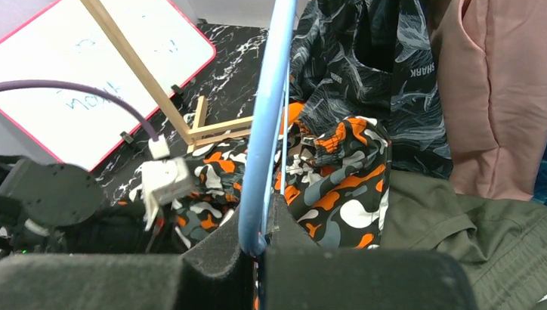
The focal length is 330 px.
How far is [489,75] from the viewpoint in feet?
0.96

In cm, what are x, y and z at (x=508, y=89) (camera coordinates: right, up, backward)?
(21.8, 6.1, -29.7)

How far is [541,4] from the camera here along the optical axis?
0.24m

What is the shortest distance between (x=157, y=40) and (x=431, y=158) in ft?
2.10

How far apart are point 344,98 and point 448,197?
20.9 cm

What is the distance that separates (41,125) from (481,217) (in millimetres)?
779

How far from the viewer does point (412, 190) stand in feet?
1.25

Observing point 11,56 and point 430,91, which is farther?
point 11,56

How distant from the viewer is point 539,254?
1.016 feet

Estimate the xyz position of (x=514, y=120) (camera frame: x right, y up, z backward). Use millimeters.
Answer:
(243, 35, -322)

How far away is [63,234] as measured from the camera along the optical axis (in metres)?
0.27

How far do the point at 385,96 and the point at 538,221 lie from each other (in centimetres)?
20.4

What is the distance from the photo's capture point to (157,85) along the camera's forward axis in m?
0.55

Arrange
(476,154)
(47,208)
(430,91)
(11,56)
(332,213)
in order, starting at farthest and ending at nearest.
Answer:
(11,56) > (476,154) > (332,213) > (430,91) > (47,208)

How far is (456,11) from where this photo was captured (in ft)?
0.91

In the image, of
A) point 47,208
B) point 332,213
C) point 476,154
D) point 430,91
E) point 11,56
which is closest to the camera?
point 47,208

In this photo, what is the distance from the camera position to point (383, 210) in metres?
0.35

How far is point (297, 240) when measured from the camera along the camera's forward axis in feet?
0.28

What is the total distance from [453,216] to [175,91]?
2.028ft

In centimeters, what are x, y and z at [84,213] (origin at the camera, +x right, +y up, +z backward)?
(-15.7, -4.9, -27.5)

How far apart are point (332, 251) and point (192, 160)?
0.50 meters

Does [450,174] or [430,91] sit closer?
[430,91]

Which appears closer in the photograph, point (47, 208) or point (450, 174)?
point (47, 208)
